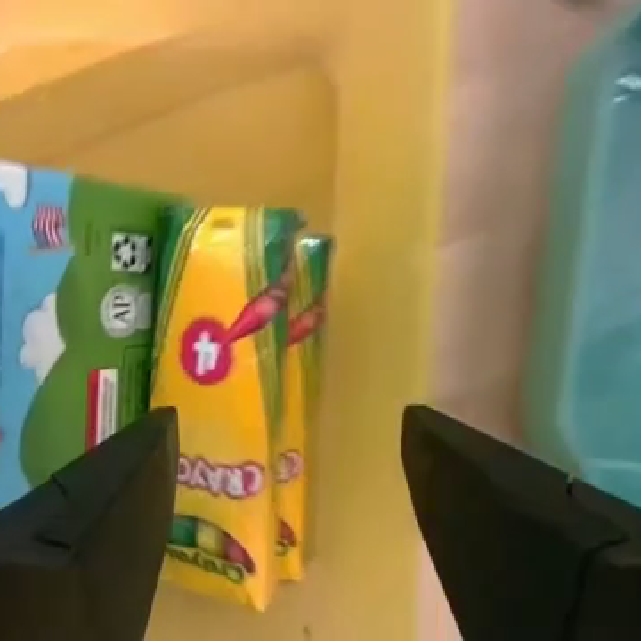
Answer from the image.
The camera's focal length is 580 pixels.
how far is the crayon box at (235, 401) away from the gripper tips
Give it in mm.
25 millimeters
